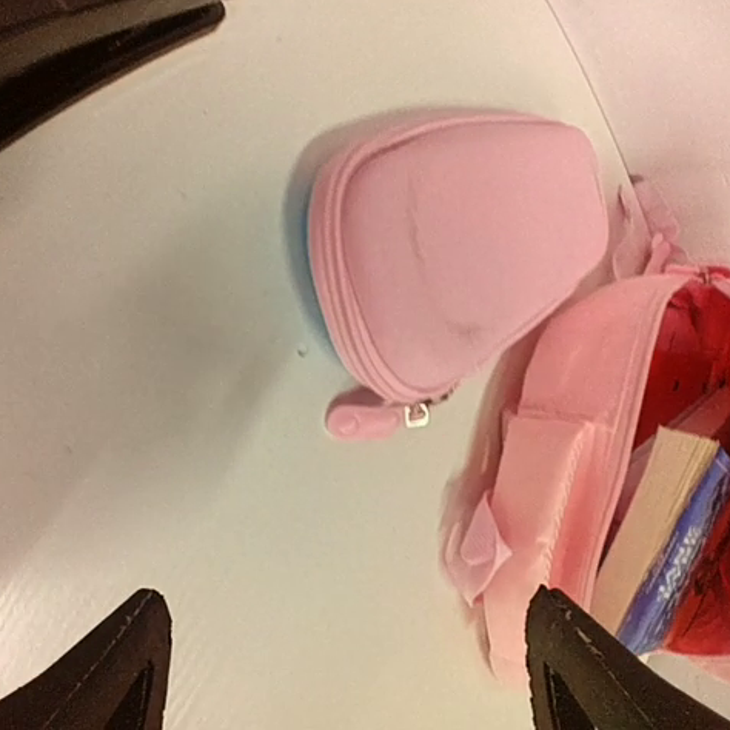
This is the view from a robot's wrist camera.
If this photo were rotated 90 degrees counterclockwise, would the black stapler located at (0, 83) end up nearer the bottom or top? Bottom.
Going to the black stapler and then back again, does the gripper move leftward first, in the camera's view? Yes.
